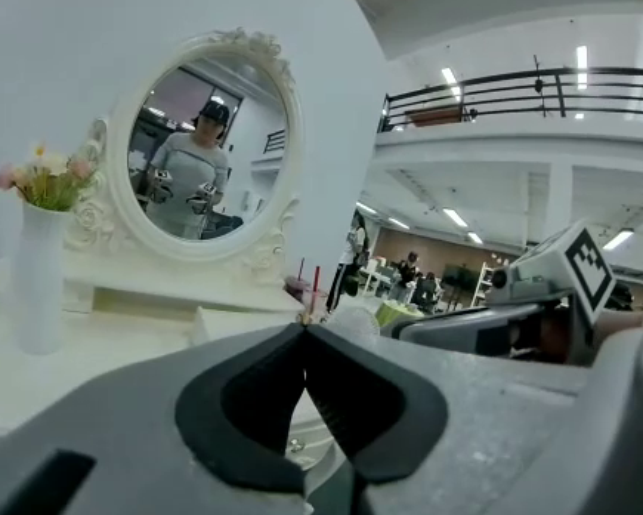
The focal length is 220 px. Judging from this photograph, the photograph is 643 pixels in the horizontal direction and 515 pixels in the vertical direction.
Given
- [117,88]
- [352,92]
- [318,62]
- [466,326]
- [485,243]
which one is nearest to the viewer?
[466,326]

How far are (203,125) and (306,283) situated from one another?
0.635 meters

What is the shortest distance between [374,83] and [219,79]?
0.756 metres

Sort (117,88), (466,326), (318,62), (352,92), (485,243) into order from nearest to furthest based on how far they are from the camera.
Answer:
(466,326)
(117,88)
(318,62)
(352,92)
(485,243)

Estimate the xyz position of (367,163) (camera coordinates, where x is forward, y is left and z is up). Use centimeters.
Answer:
(97.0, -22.0, 43.2)

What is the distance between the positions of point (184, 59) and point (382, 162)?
3275 mm

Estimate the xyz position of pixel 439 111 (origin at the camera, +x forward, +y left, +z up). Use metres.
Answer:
(2.664, -1.804, 2.062)

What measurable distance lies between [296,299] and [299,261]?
0.147 metres

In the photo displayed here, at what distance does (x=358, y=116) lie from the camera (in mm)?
841

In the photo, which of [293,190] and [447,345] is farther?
[293,190]

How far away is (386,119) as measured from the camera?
133.90 inches

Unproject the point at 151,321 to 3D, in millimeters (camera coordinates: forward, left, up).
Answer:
(452, 399, -170)

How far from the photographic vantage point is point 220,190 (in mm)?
599

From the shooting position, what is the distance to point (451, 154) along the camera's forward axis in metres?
2.402

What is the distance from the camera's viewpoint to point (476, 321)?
0.135m

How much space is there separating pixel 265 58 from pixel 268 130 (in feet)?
0.761

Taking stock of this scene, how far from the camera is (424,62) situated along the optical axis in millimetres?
3198

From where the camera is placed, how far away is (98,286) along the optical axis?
0.341 m

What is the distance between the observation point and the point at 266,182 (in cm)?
68.7

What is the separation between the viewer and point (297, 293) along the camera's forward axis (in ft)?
2.650

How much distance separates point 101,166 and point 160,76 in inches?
10.91

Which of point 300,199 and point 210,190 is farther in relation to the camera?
point 300,199
